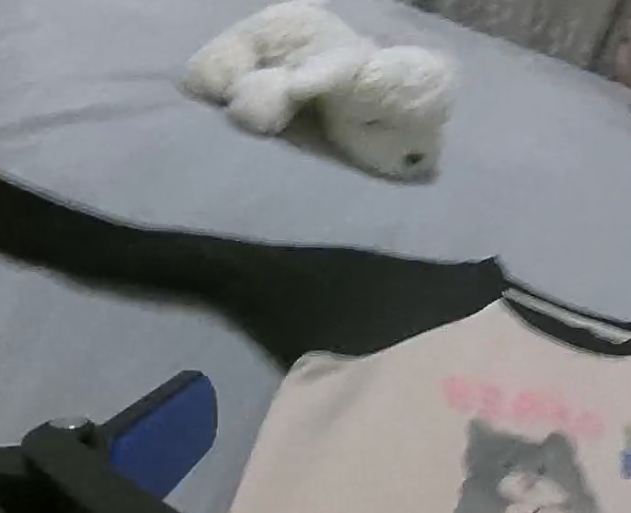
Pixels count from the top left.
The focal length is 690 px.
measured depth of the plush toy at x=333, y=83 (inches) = 23.8
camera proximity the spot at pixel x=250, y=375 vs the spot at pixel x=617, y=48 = spot at pixel x=250, y=375
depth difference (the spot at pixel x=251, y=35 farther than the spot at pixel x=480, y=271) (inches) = 8.1
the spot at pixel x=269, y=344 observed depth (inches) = 14.9
